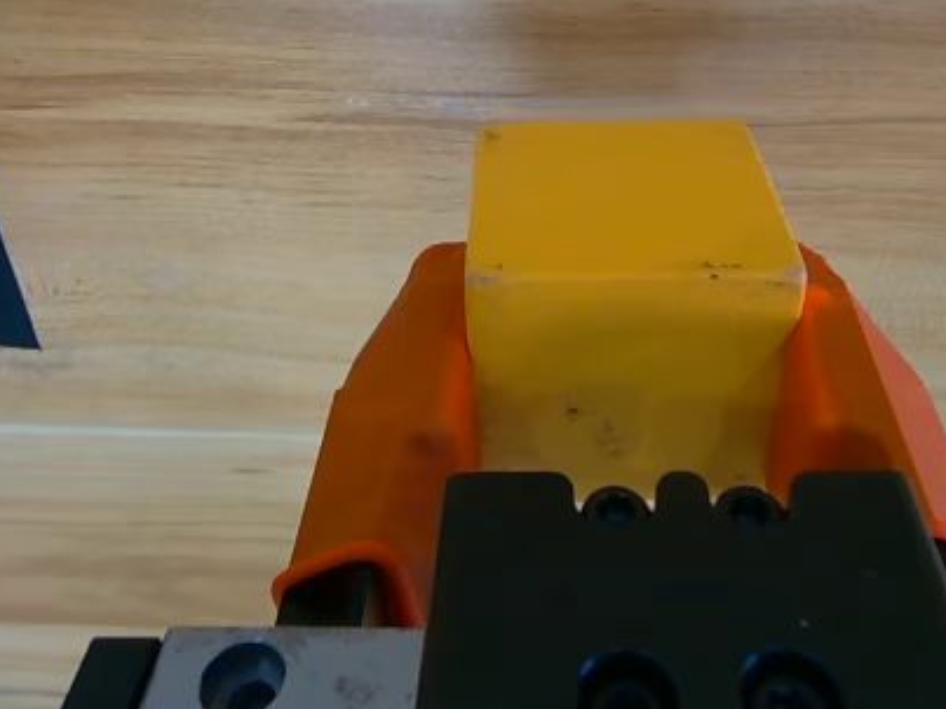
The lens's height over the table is 0.175 m.
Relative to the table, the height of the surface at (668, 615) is 0.133 m.
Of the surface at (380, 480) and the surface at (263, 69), the surface at (263, 69) is lower.
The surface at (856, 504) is 0.122 m above the table.
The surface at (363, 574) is 0.121 m above the table.
